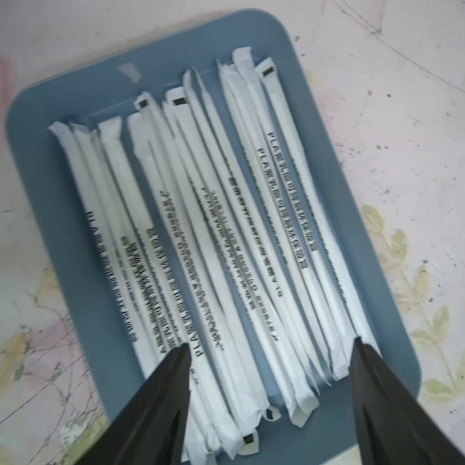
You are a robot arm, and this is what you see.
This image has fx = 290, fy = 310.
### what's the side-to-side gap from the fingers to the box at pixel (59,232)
Left 12.6 centimetres.

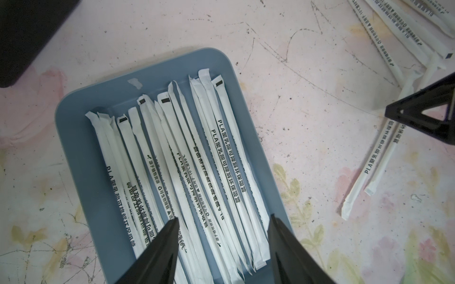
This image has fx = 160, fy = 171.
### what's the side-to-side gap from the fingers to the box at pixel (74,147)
Left 15.4 centimetres.

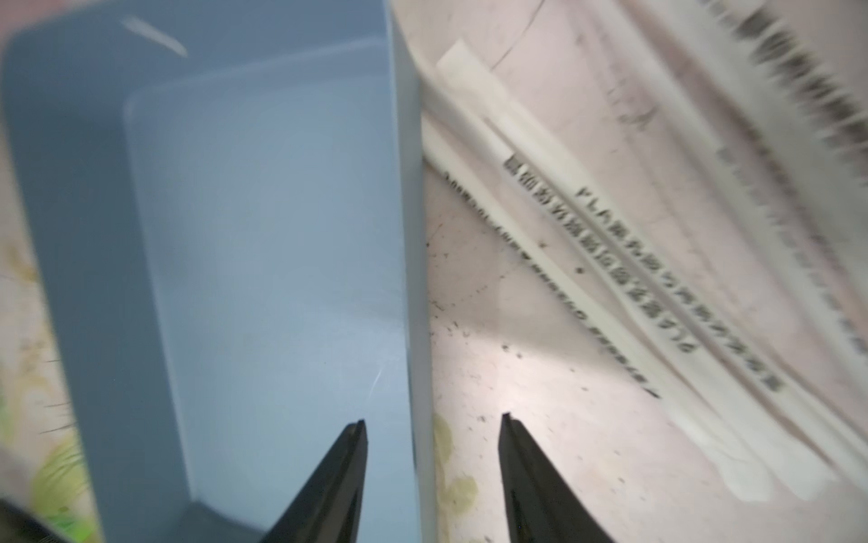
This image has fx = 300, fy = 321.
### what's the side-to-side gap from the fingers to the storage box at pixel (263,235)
Left 8.0 centimetres.

